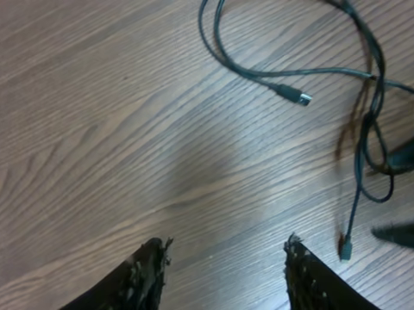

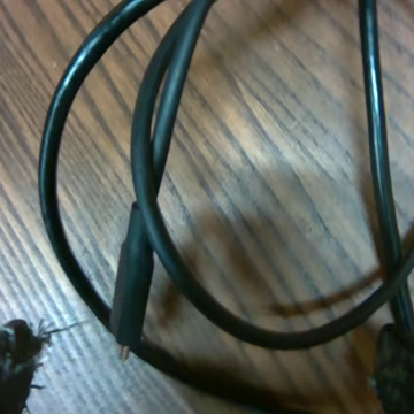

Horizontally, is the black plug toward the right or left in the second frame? left
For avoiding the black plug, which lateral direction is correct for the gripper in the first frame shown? left
